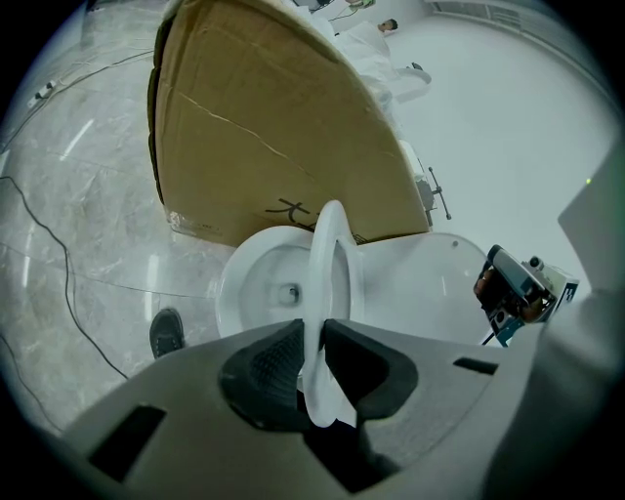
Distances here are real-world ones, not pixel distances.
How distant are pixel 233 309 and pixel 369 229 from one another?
14.33 inches

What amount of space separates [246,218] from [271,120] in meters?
0.257

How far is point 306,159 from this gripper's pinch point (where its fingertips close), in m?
0.183

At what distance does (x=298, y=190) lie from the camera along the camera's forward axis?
0.243 meters

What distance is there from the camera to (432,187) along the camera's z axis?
1.820 feet

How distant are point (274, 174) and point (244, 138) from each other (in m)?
0.070

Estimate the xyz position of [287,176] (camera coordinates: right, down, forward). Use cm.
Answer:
(-3.9, -11.0, 20.7)

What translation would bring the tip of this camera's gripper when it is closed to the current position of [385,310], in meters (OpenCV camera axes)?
(0.203, 0.126, 0.283)

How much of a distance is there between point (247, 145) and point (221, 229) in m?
0.340

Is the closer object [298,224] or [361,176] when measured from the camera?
[361,176]

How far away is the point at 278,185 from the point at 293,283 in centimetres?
39.3

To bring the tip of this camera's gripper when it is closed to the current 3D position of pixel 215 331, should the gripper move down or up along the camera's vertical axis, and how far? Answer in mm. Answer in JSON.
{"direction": "down", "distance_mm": 278}

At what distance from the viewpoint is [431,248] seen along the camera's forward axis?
13.64 inches

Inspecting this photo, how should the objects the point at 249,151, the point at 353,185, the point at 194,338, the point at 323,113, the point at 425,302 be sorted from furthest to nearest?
the point at 194,338, the point at 425,302, the point at 353,185, the point at 249,151, the point at 323,113

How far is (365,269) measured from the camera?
1.510ft

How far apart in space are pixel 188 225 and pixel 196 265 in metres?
0.184

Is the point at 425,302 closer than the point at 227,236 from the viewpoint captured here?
Yes

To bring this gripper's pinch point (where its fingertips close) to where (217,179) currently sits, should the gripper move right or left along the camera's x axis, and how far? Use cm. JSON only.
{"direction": "left", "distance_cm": 16.6}

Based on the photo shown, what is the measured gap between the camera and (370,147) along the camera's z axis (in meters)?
0.147

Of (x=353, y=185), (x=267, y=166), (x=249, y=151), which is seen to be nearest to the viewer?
(x=249, y=151)

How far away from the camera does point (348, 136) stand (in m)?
0.135

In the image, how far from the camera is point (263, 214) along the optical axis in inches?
12.66

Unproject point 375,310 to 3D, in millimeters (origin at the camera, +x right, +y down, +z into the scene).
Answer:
(188, 184, 411)

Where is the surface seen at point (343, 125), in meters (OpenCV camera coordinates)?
(0.030, -0.127, 0.123)

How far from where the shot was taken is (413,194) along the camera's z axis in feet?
0.722

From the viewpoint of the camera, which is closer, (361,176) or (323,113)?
(323,113)

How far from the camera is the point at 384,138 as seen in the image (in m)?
0.130
